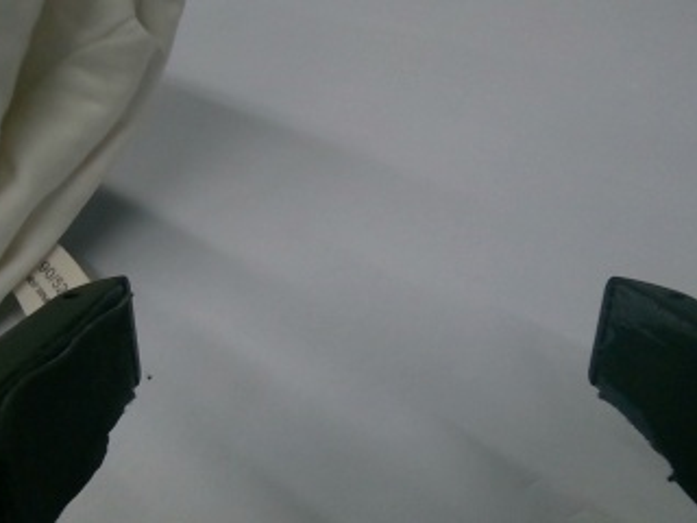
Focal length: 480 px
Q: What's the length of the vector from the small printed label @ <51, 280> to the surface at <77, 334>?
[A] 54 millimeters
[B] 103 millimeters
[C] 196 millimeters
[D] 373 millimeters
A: B
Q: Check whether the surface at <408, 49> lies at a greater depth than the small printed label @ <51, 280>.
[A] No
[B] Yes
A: B
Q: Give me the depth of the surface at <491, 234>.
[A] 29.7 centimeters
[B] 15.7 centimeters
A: B
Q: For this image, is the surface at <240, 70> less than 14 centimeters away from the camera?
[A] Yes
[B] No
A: B
